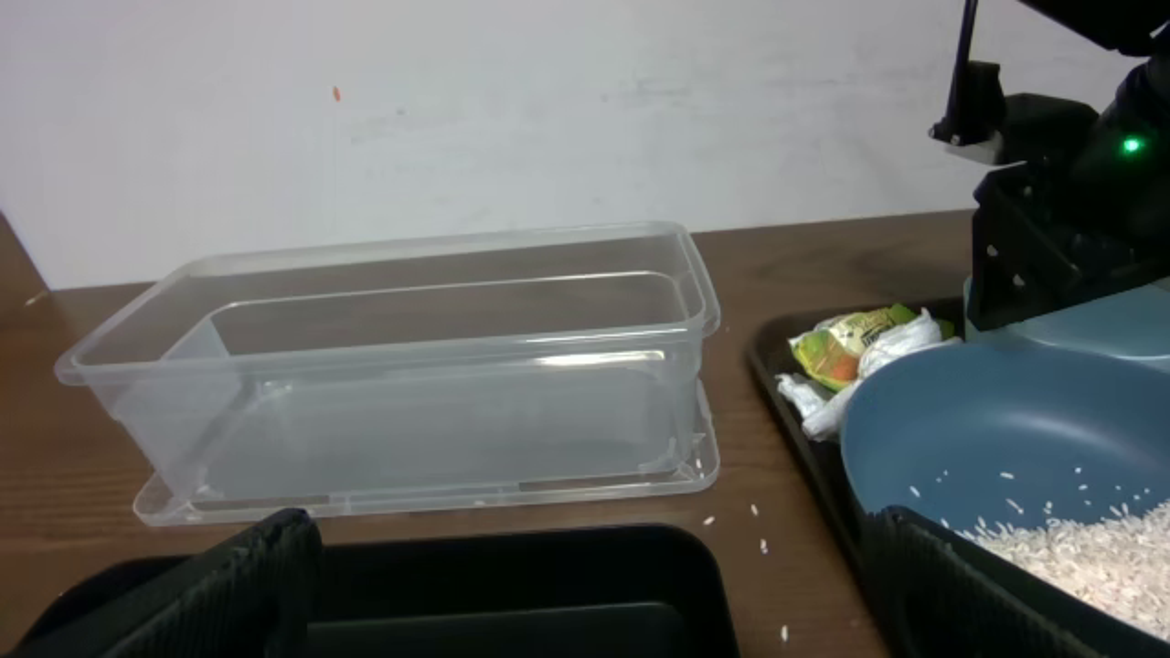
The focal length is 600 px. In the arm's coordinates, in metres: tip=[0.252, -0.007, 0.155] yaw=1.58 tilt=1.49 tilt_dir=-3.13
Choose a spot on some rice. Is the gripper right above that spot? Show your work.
Rice: at (1103, 560)
Going straight down, the gripper lands: below the image
Error right in the image ≈ 0.216 m
Error up in the image ≈ 0.104 m
Image right, in the arm's axes = (cos(yaw), sin(yaw)) = (cos(1.58), sin(1.58)) = (-0.009, 1.000)
Image up, in the arm's axes = (-sin(yaw), cos(yaw)) = (-1.000, -0.009)
Move = error right × image right + error up × image up = 0.216 × (-0.009, 1.000) + 0.104 × (-1.000, -0.009) = (-0.106, 0.215) m
Target = tip + move = (0.252, -0.007) + (-0.106, 0.215) = (0.146, 0.208) m
Distance to move = √((-0.106)² + 0.215²) = 0.240 m
Lined up (within 0.02 m)? 0.240 ≥ 0.02, so no
